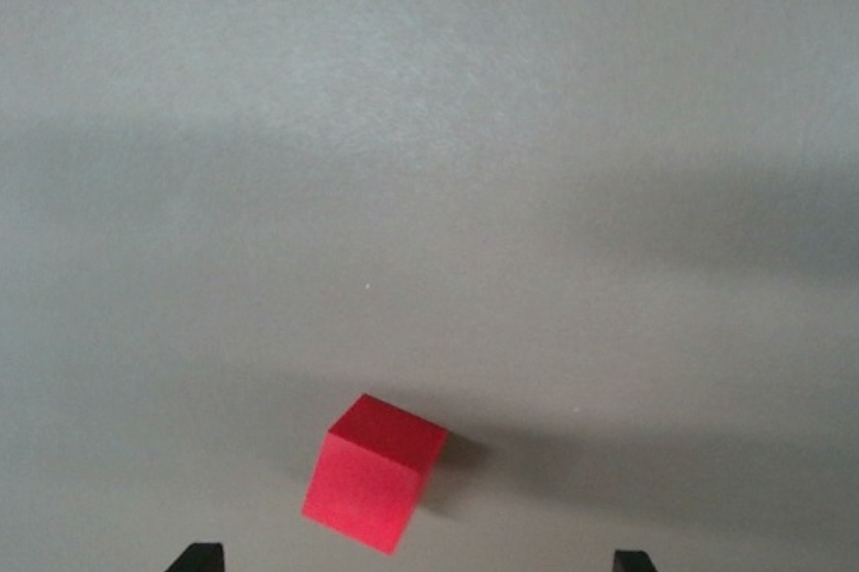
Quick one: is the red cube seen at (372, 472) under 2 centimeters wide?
No.
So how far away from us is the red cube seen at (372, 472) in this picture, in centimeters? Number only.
22.2
